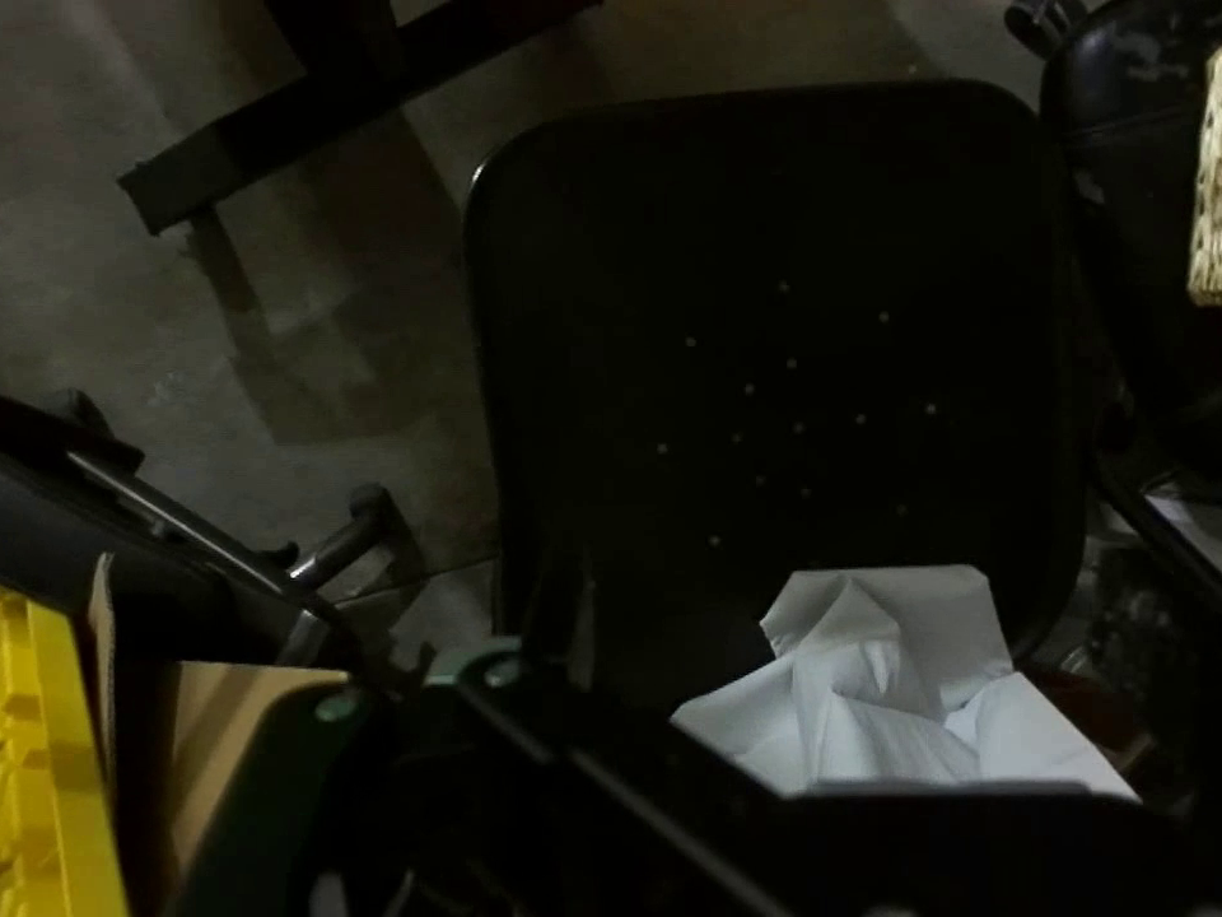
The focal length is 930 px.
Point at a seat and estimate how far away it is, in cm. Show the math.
Location: (774, 301)
Edges: (489, 421), (1080, 365)
Size in the image = sqrt((1080 - 489)**2 + (421 - 365)**2) = 594 px
Real size ~ 39.3 cm
Depth = focal length * real size / size in the image = 930 * 39.3 / 594 = 61.5 cm
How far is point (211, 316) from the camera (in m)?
1.253
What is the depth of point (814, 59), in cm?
137.1
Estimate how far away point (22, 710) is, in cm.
58.8
